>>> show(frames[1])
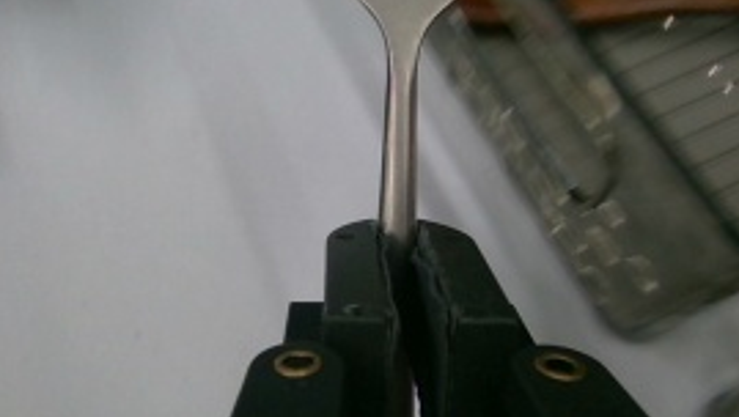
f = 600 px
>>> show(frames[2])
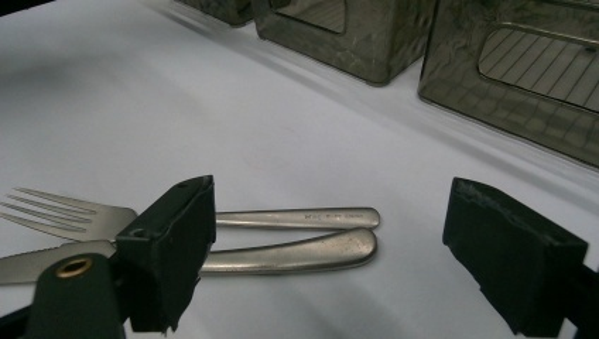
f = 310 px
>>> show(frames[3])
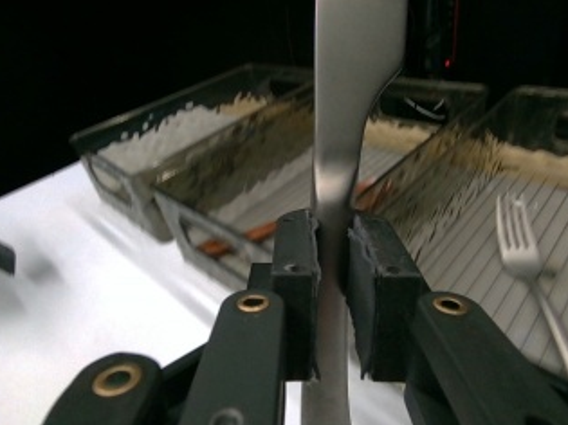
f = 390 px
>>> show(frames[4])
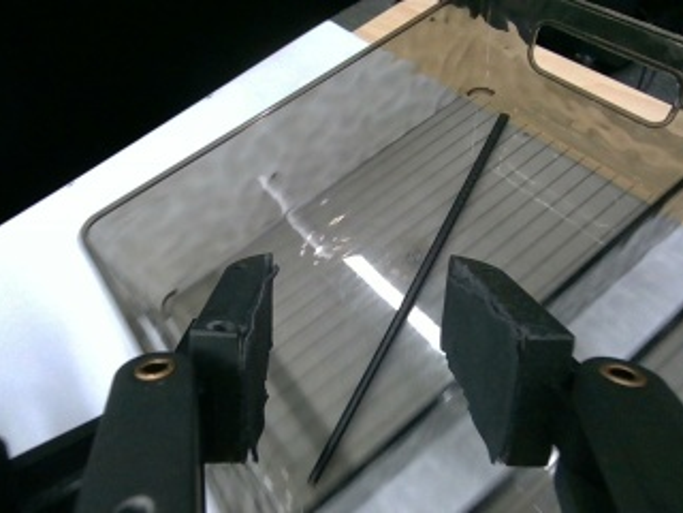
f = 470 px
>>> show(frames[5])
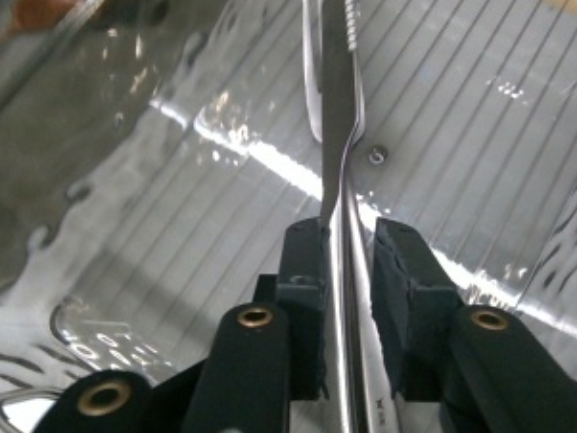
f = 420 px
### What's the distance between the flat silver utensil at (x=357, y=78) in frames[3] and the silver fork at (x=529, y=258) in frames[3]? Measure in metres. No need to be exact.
0.25

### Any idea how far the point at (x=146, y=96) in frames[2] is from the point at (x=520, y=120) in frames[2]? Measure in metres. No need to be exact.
0.27

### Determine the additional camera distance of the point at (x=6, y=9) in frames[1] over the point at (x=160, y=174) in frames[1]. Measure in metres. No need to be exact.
0.04

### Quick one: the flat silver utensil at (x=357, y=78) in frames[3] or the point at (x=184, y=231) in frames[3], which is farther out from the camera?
point at (x=184, y=231) in frames[3]

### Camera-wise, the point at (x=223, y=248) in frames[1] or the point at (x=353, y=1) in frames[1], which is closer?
point at (x=223, y=248) in frames[1]

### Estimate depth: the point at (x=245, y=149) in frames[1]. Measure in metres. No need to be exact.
0.21

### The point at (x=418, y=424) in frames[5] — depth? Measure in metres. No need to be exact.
0.13

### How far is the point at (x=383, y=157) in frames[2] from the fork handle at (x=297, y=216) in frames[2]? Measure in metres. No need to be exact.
0.06

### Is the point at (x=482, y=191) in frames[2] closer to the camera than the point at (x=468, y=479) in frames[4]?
yes

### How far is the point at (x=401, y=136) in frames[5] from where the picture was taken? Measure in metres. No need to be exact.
0.17

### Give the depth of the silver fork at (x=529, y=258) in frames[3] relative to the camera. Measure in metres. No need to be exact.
0.26

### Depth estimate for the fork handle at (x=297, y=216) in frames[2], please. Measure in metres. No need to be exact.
0.16

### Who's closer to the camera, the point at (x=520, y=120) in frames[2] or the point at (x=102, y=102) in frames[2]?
point at (x=520, y=120) in frames[2]

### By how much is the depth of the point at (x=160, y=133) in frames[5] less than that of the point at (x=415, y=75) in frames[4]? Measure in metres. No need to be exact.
0.10

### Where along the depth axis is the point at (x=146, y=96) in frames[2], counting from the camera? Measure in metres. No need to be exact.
0.25

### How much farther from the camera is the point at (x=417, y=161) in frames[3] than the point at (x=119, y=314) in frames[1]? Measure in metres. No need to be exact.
0.09

